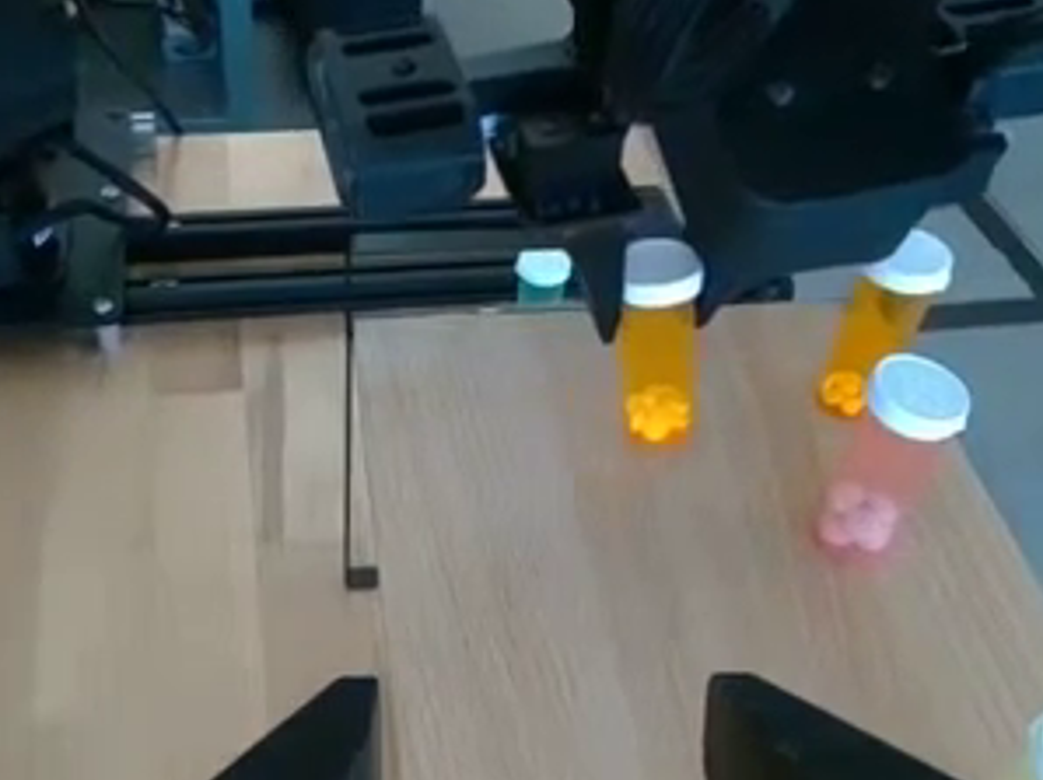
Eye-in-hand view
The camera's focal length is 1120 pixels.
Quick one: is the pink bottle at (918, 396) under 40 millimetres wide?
yes

